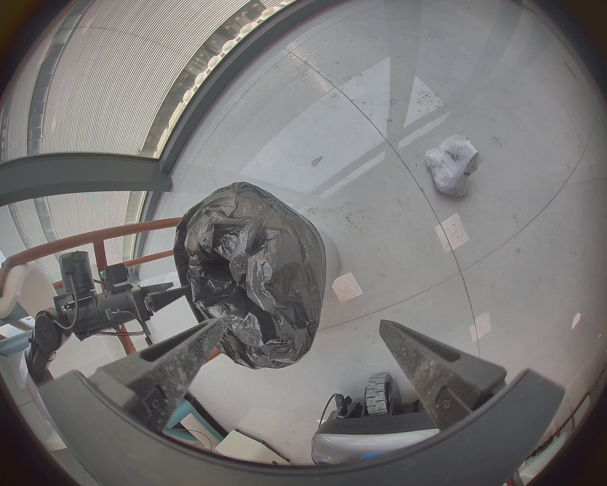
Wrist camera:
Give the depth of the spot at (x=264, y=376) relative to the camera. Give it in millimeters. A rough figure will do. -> approx. 589 mm
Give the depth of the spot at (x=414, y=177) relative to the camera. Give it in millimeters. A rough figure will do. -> approx. 298 mm
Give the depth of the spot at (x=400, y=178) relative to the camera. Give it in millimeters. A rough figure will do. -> approx. 311 mm
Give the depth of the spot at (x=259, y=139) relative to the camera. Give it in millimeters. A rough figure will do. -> approx. 433 mm
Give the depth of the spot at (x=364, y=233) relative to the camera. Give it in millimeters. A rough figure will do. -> approx. 361 mm
